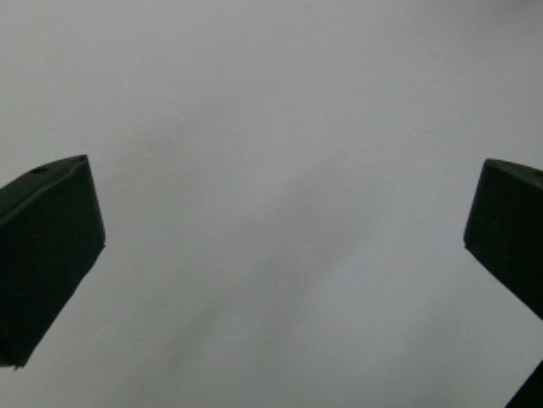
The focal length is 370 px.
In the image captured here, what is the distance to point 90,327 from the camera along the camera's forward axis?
0.16 m

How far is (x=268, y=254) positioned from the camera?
0.18m

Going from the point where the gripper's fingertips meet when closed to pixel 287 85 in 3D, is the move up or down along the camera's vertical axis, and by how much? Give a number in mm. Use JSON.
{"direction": "up", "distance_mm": 66}

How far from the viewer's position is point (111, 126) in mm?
203

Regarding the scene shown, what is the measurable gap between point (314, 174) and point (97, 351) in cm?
13.3

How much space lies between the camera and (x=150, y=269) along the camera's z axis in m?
0.17

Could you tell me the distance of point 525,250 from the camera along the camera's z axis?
0.07m

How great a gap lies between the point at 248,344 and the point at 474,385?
99 mm

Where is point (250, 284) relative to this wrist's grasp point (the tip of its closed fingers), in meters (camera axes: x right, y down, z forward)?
(-0.012, 0.042, 0.064)

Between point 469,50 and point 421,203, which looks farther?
point 469,50

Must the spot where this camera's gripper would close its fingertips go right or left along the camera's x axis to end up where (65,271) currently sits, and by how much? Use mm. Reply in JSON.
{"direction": "left", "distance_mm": 44}

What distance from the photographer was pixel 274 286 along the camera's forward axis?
17.2cm

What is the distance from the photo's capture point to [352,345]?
0.537 ft

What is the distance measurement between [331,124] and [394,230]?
0.226ft

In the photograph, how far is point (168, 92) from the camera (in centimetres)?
21.5

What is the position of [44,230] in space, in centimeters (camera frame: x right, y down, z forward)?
(-4.2, 0.5, 6.7)

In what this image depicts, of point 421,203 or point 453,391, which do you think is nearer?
point 453,391

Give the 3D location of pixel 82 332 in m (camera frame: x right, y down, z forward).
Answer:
(-0.083, 0.056, 0.160)

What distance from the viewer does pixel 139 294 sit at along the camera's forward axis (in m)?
0.17

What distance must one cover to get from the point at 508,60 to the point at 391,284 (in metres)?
0.17

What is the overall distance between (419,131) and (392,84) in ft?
0.12

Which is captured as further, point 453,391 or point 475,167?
point 475,167

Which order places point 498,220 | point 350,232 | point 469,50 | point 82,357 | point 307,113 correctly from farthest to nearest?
point 469,50 → point 307,113 → point 350,232 → point 82,357 → point 498,220

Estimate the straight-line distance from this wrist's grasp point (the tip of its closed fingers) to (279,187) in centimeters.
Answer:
8.5

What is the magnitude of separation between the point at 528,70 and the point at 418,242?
0.15 metres

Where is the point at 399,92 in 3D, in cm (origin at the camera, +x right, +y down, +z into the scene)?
(7.7, -6.7, 22.3)

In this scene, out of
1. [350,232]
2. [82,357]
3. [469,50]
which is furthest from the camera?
[469,50]
